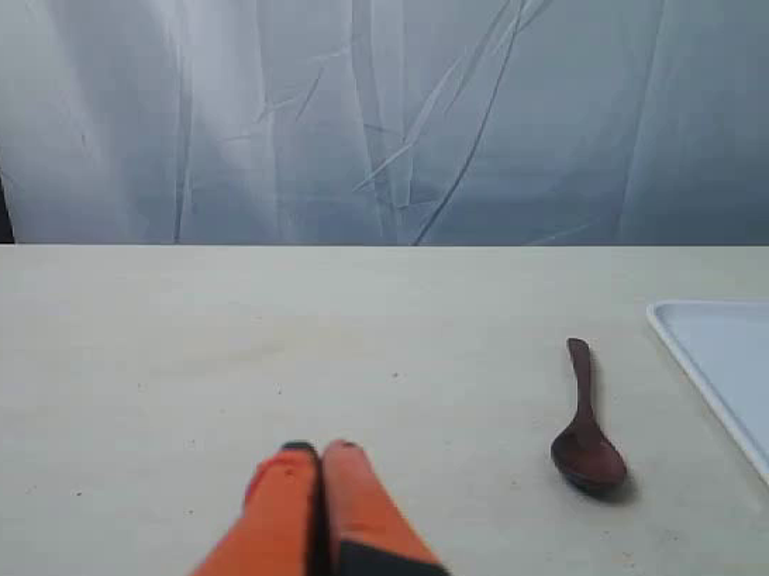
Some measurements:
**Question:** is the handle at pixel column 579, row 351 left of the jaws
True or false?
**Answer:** False

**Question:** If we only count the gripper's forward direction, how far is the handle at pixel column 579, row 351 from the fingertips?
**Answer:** 37.0 cm

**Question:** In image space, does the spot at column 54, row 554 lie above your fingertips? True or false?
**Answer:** False

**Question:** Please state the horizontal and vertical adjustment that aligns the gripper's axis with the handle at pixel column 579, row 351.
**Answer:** Right 19.3 cm and down 14.0 cm

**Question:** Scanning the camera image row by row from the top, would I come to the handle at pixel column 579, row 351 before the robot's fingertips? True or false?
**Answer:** True

